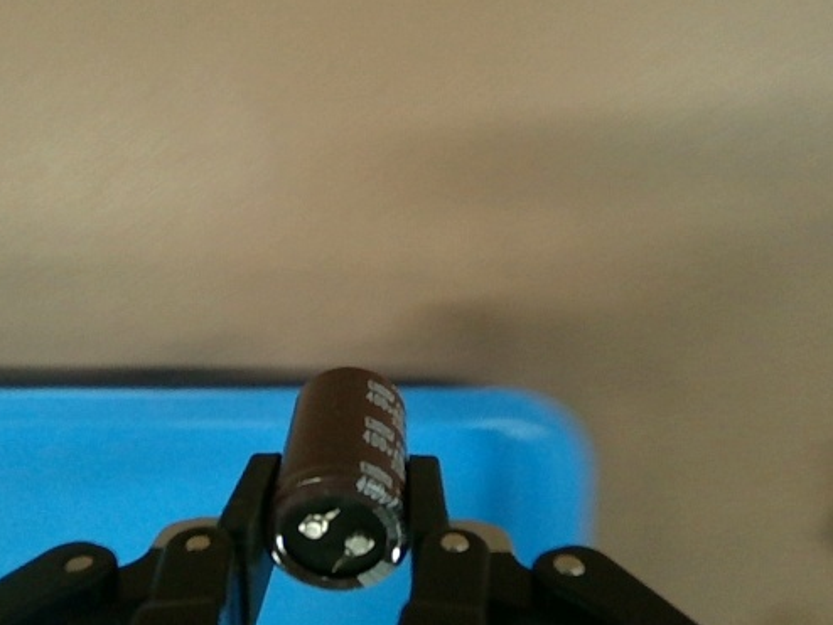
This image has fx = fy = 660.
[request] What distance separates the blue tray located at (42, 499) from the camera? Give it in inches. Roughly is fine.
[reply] 11
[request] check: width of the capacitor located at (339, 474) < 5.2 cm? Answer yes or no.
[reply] yes
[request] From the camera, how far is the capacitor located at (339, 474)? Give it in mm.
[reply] 127
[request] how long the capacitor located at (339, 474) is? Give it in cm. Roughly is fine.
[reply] 5
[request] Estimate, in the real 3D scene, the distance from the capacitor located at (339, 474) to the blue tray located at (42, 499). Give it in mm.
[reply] 205
